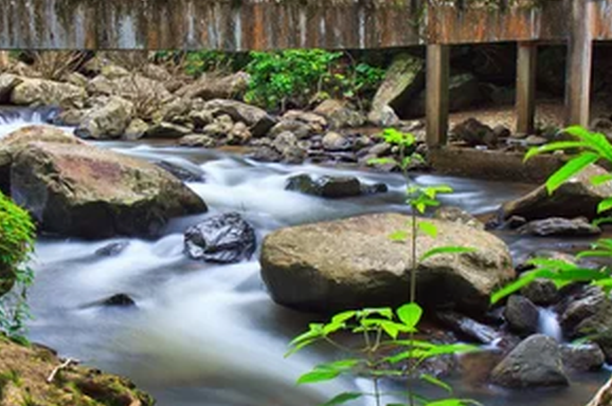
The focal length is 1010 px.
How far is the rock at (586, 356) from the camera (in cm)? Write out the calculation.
Opposite edges: (563, 358), (605, 358)
True size ≈ 35.6 cm
Apparent size = 605 − 563 = 42 px
Depth = focal length × true size ÷ apparent size = 1010 × 35.6 ÷ 42 = 856.1 cm
